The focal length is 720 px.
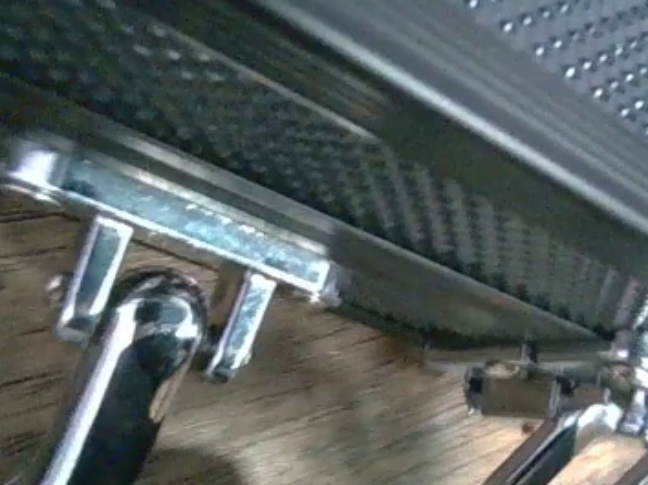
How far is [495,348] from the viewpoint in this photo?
9.1cm

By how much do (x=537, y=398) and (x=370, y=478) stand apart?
1.21 inches

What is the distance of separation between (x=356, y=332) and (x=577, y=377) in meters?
0.036

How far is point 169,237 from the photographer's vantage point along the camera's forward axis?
0.068 metres

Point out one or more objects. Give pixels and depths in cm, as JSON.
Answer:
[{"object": "handle", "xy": [101, 418], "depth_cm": 6.7}]

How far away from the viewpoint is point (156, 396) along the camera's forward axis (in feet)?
0.227

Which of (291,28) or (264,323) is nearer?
(291,28)

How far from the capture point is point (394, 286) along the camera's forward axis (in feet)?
0.266

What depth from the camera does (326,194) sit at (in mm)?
61

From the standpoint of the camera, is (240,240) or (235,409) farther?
(235,409)

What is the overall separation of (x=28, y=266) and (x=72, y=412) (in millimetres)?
27

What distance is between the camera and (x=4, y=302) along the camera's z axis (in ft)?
0.285

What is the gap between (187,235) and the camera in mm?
68

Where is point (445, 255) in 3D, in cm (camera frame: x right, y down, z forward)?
(1.2, 0.1, 6.8)

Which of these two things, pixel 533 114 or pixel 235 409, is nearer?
pixel 533 114

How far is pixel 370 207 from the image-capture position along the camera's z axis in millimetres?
61

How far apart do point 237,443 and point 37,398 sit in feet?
0.083

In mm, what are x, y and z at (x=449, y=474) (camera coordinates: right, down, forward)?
(20, 38, 113)
